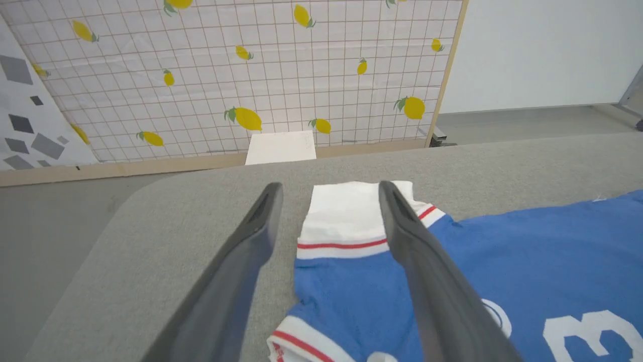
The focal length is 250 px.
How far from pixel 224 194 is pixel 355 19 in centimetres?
57.3

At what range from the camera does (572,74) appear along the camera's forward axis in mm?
978

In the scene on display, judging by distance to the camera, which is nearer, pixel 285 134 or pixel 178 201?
pixel 178 201

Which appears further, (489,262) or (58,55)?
(58,55)

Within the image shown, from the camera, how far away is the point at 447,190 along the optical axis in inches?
12.40

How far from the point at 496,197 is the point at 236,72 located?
674mm

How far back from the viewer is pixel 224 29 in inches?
24.63

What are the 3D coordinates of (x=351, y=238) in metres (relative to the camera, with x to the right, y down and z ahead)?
(0.032, 0.067, 0.250)

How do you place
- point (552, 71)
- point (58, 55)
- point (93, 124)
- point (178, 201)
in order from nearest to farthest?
1. point (178, 201)
2. point (58, 55)
3. point (93, 124)
4. point (552, 71)

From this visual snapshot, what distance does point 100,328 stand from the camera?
8.23 inches

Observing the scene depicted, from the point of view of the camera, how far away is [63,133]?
0.747m

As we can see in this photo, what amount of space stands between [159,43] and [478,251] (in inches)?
31.59

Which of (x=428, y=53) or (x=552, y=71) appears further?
(x=552, y=71)

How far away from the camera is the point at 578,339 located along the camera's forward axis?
176 mm

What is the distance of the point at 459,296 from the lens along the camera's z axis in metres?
0.059

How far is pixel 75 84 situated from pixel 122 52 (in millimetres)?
183

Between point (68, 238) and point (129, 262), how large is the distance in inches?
27.35

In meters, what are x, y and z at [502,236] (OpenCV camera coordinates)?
(0.187, 0.066, 0.249)

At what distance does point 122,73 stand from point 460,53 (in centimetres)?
108.4

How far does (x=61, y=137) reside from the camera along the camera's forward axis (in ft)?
2.474

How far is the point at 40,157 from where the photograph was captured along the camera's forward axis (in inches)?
31.14

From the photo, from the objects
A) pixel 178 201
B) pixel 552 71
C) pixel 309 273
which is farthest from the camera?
pixel 552 71

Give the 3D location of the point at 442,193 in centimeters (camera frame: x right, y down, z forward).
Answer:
(15.5, 2.7, 31.1)
